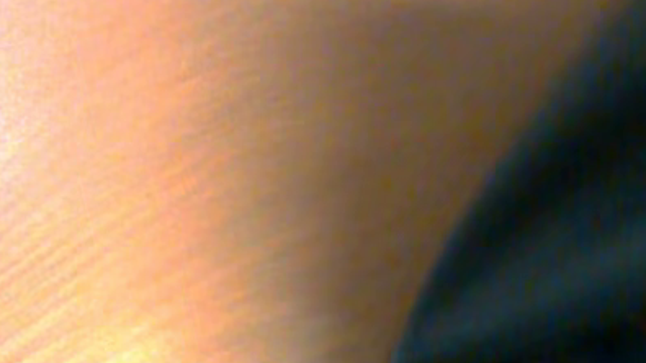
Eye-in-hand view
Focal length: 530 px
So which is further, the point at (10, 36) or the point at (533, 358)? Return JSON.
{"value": "point at (10, 36)"}

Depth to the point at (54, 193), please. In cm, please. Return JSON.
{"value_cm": 13.1}

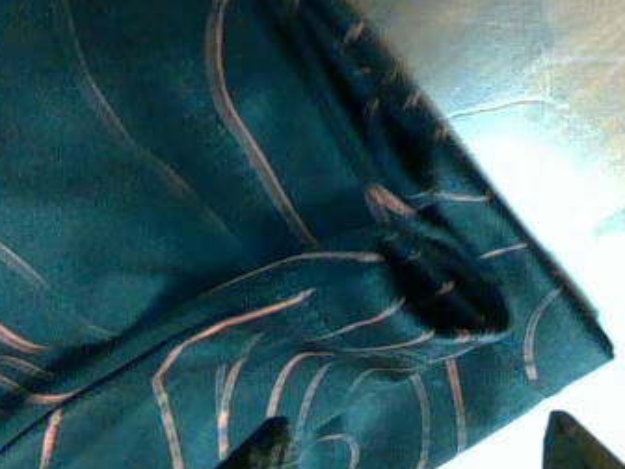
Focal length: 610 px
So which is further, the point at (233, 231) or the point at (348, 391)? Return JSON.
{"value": "point at (348, 391)"}

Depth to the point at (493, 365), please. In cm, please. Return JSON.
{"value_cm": 15.1}

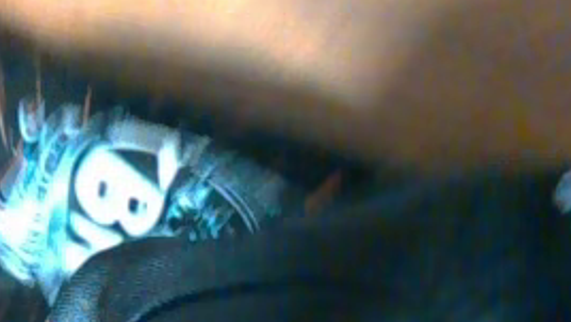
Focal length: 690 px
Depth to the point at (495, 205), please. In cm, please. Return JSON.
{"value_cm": 16.5}

